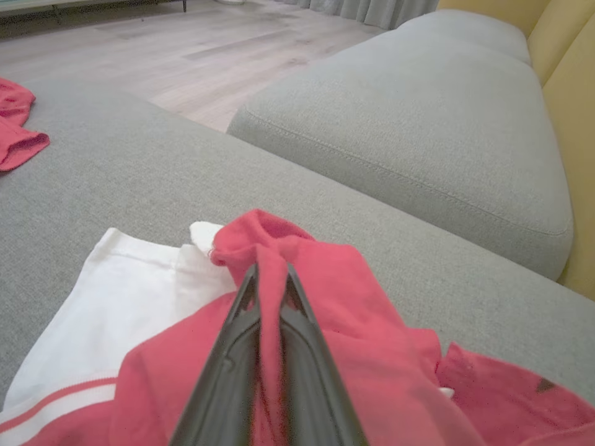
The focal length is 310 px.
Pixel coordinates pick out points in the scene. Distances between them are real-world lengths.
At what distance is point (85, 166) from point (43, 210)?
64 millimetres

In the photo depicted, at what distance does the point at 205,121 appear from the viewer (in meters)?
1.164

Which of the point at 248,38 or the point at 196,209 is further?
the point at 248,38

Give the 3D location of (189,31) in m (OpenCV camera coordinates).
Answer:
(-0.717, -1.273, 2.052)

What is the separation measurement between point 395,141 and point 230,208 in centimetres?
31.5

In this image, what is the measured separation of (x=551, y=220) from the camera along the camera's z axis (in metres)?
0.428

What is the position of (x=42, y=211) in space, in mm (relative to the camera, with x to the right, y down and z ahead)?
(-191, -9, 210)

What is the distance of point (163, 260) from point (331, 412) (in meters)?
0.170

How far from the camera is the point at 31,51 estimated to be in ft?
4.657

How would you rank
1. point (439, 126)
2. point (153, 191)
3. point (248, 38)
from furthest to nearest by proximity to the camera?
point (248, 38)
point (439, 126)
point (153, 191)

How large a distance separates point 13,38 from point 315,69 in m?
1.913

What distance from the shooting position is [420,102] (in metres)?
0.564

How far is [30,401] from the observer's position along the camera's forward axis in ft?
0.374

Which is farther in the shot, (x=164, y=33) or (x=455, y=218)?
(x=164, y=33)

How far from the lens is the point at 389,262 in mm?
243

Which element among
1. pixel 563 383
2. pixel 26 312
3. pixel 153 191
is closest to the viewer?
pixel 26 312

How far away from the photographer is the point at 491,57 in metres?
1.020

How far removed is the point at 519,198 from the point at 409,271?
11.45 inches

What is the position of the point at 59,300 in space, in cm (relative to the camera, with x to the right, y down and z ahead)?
(-14.0, 4.5, 16.3)

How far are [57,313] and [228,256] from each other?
0.124 meters

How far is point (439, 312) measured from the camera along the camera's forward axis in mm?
213

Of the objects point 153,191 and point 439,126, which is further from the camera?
point 439,126

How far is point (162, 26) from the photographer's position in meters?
2.059
